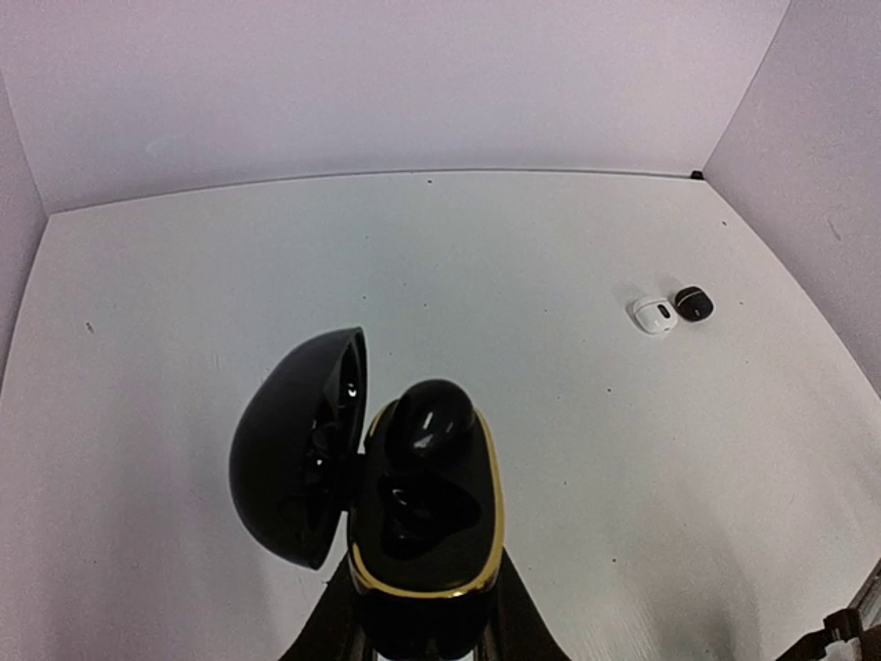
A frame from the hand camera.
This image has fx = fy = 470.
Q1. Quick one: depth of the glossy black earbud at (x=432, y=419)?
A1. Around 0.083 m.

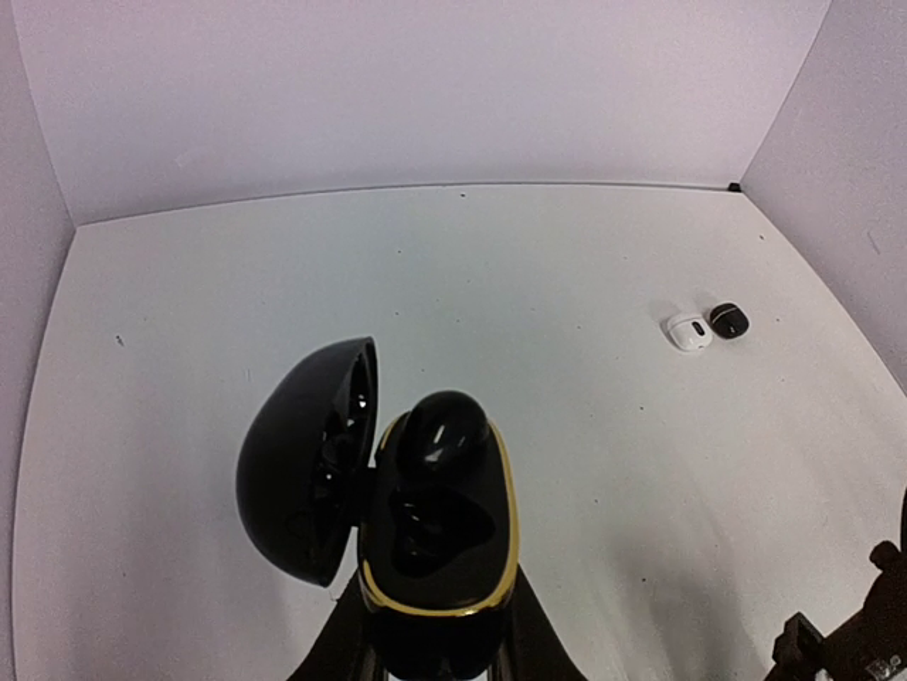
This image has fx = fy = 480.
Q2. Quick one: depth of the glossy black earbud at (x=445, y=433)?
A2. Around 0.084 m.

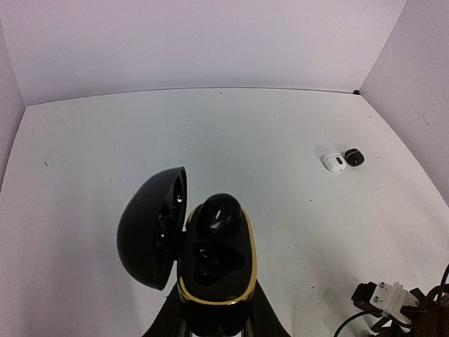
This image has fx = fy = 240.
Q3. Quick one: depth of the lid at (x=151, y=221)?
A3. Around 0.073 m.

